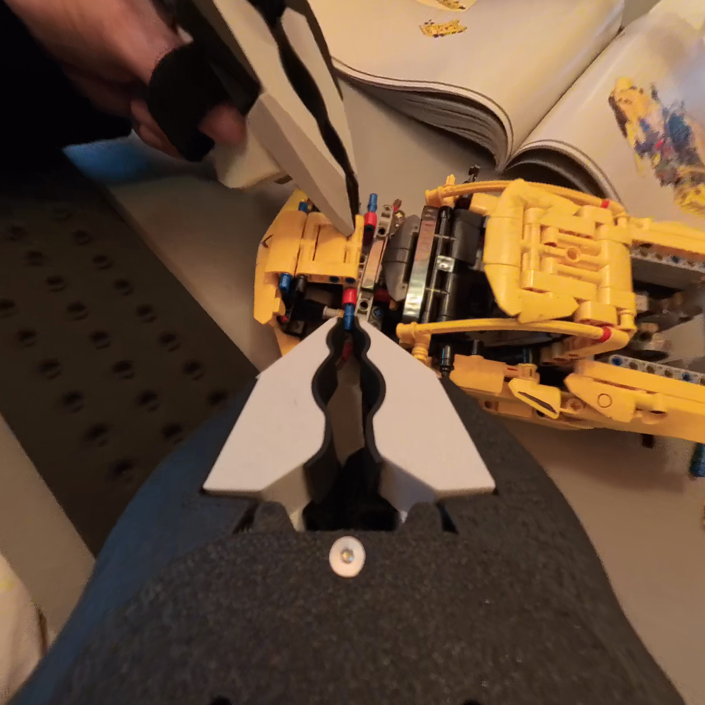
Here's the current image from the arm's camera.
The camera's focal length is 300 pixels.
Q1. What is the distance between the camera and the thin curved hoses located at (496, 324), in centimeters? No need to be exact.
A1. Roughly 12cm.

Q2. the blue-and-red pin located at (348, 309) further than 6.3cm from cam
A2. Yes

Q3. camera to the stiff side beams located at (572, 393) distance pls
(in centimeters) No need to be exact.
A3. I'd estimate 13cm.

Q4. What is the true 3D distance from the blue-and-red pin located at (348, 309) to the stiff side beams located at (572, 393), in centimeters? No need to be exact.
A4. About 11cm apart.

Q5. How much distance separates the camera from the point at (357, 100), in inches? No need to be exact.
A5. 9in.

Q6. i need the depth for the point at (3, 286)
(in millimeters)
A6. Approximately 153mm.

